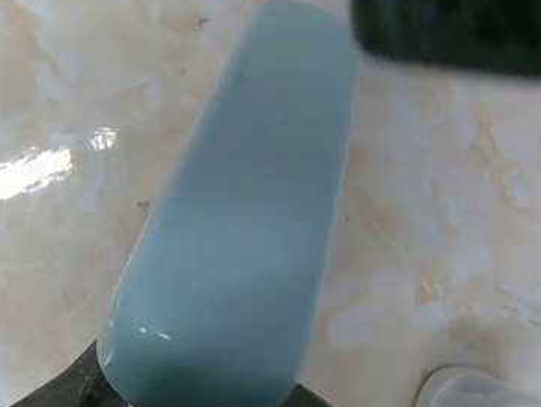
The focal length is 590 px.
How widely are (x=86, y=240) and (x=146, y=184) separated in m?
0.023

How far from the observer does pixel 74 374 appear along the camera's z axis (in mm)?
98

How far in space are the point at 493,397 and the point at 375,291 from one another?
0.141ft

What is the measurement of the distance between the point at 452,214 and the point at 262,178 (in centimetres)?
10.6

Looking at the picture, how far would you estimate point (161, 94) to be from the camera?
16.6 centimetres

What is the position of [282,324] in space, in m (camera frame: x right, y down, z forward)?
(0.002, 0.017, 0.081)

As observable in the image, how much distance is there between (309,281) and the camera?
0.087 m

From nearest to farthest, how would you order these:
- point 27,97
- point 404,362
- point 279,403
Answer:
point 279,403 < point 27,97 < point 404,362

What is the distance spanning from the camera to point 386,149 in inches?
7.16

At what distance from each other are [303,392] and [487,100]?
4.92 inches

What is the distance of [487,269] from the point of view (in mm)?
192

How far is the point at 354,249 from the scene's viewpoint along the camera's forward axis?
18.2 centimetres

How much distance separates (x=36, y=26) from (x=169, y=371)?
120 millimetres

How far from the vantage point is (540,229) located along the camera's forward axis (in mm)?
195

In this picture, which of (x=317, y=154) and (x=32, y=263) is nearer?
(x=317, y=154)

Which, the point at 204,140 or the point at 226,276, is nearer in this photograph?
the point at 226,276

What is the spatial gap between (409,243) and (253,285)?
11.2 cm

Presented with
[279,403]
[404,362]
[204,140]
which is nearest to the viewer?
[279,403]

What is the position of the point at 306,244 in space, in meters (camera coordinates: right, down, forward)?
(0.005, 0.006, 0.091)

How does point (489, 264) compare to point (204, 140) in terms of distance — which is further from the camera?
point (489, 264)

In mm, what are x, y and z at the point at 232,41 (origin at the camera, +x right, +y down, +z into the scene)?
(-11, -45, 170)

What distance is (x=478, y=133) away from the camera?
0.617 feet

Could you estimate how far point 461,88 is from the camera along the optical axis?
18.6cm
